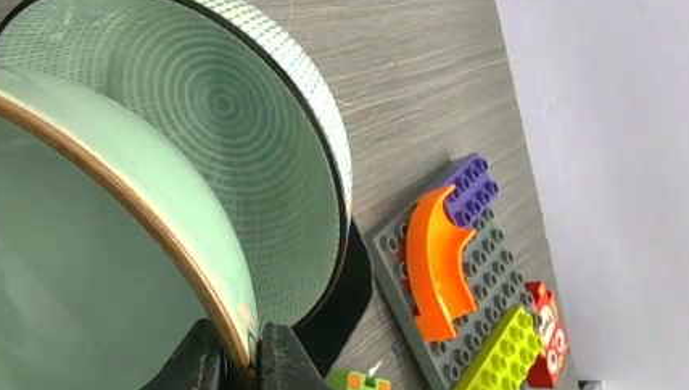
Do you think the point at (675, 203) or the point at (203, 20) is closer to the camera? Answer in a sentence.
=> The point at (203, 20) is closest.
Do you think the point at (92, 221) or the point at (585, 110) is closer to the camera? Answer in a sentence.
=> The point at (92, 221) is closest.
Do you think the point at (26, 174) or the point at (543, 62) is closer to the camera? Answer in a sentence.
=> The point at (26, 174) is closest.
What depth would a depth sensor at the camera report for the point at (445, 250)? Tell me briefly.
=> About 0.389 meters.
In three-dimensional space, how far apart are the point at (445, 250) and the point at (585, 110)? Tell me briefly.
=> roughly 0.257 meters
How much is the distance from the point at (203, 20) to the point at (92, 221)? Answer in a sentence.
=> I get 0.052 meters.
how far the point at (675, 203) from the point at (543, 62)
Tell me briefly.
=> Just about 0.150 meters.
